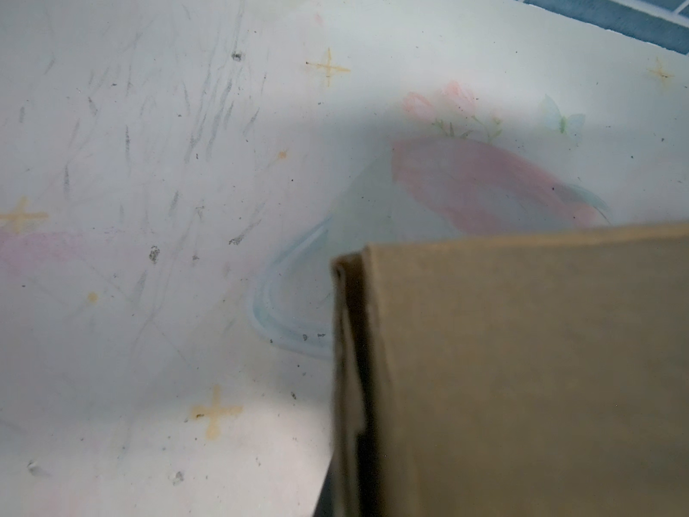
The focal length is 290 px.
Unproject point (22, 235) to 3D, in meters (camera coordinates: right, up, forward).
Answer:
(-0.166, 0.011, 0.158)

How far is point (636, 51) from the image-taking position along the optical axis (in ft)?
0.958

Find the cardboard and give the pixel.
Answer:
(578, 366)

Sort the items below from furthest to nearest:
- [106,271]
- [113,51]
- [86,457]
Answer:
1. [113,51]
2. [106,271]
3. [86,457]

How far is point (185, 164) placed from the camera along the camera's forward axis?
0.601ft

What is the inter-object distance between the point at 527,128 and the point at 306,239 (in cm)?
20.3

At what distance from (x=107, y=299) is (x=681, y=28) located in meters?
0.567

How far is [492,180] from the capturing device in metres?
0.218

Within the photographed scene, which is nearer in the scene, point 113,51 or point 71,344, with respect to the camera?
point 71,344

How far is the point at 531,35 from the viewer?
0.893ft

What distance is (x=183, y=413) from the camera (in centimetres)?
14.4

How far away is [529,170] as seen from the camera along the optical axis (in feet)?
0.744

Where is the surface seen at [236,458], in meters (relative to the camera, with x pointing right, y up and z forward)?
(-0.054, -0.094, 0.141)

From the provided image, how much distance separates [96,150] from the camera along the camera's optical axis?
0.177 meters

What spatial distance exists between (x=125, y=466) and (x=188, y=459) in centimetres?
2.7

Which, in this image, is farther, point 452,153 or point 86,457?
point 452,153

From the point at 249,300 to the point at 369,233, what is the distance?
0.271 ft

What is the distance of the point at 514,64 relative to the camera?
25.8cm
